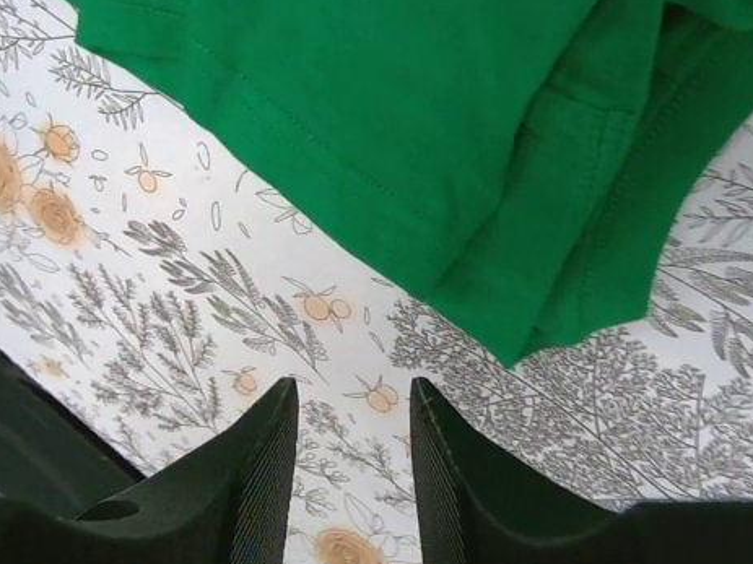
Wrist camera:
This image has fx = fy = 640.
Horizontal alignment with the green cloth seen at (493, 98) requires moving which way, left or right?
Right.
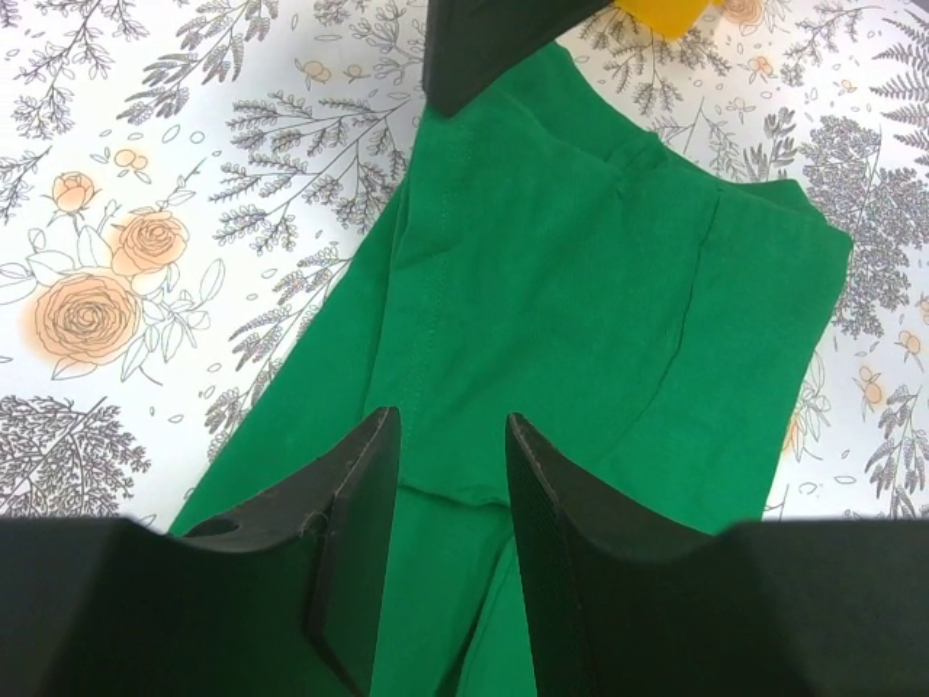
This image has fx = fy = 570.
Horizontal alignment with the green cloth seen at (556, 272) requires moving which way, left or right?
Right.
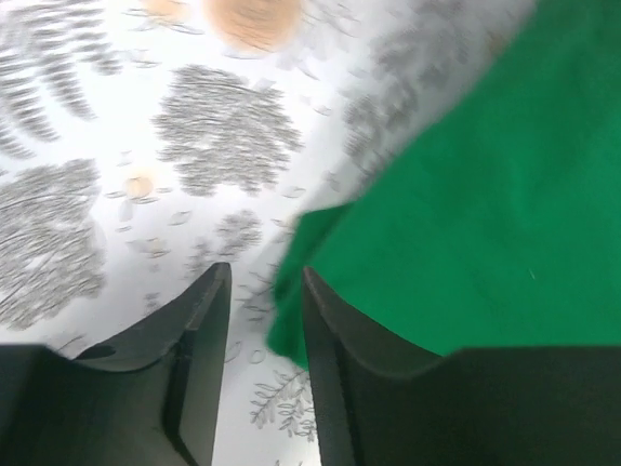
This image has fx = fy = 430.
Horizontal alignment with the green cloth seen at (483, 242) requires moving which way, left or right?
Right.
